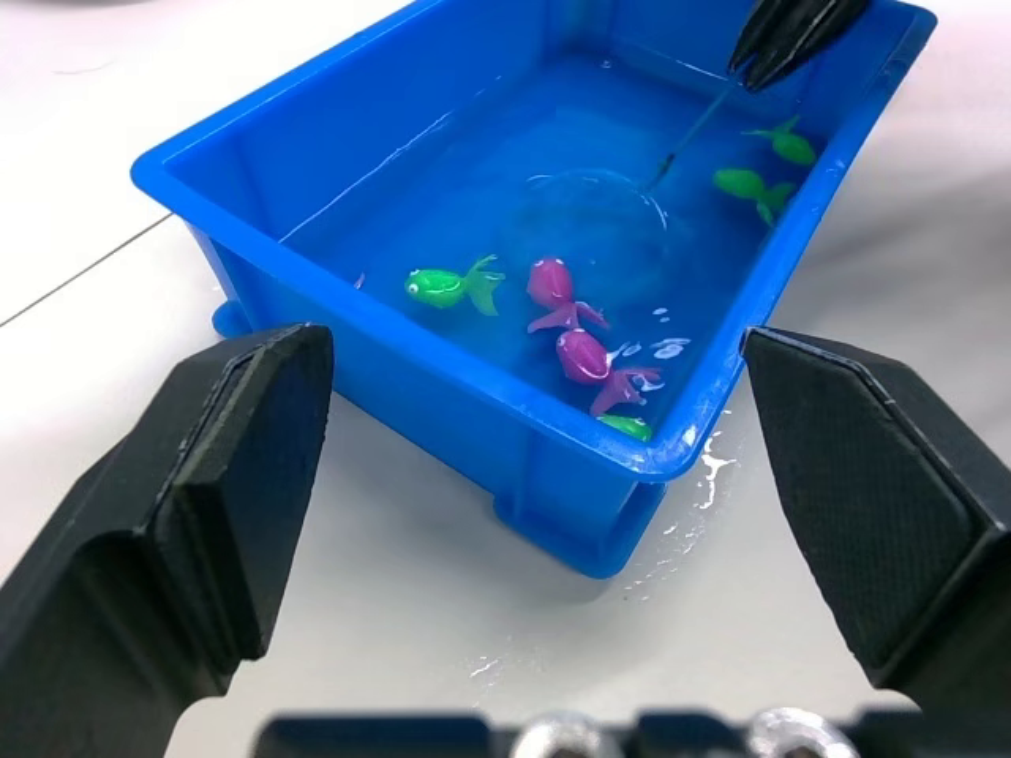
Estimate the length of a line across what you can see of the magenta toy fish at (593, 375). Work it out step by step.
True size ≈ 3.4 cm
Opposite edges: (559, 356), (641, 401)
Size in the image = sqrt((641 - 559)^2 + (401 - 356)^2) = 94 px
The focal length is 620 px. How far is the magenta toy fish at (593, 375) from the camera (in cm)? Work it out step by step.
Distance from the camera = focal length * true size / size in the image = 620 * 3.4 / 94 = 22.4 cm
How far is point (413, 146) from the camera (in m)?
0.300
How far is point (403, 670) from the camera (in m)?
0.189
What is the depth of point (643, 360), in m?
0.242
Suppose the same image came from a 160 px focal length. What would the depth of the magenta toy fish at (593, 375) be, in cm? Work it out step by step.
Distance from the camera = focal length * true size / size in the image = 160 * 3.4 / 94 = 5.8 cm
